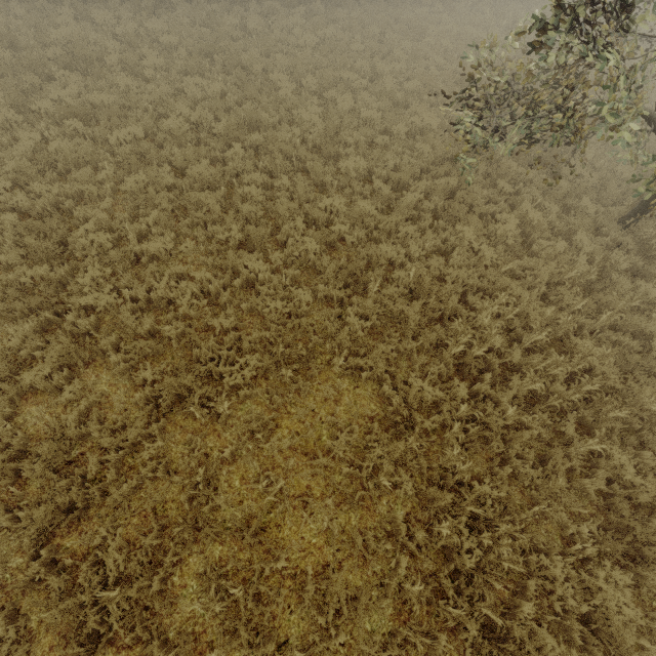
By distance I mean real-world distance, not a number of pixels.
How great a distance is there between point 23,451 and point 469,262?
8.89m

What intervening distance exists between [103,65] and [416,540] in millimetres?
15230

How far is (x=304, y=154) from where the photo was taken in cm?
882

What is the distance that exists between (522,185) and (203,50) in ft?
39.6

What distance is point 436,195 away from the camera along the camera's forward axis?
888 centimetres

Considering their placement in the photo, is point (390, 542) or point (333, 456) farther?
point (333, 456)

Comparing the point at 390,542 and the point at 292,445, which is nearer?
the point at 390,542

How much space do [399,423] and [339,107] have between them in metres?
9.94

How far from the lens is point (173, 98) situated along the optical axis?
10.1 meters

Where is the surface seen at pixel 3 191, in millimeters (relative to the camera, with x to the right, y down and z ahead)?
(-6962, -2937, 7039)

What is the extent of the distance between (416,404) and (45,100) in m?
12.0

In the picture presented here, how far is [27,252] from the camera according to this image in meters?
6.25

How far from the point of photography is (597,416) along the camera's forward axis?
596cm

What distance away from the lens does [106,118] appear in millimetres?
8992

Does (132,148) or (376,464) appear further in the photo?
(132,148)

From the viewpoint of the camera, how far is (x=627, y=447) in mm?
5629

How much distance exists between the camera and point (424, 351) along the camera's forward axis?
643 cm

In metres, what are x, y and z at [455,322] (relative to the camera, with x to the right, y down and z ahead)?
(2.47, -0.11, 6.35)

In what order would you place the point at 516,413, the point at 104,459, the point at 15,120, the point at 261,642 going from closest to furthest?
1. the point at 261,642
2. the point at 104,459
3. the point at 516,413
4. the point at 15,120

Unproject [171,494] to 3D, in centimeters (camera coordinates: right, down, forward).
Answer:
(-228, 243, 479)

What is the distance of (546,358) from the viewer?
6504 millimetres

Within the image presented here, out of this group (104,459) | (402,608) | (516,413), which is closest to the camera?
(402,608)

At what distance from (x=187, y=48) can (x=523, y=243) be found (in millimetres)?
13454
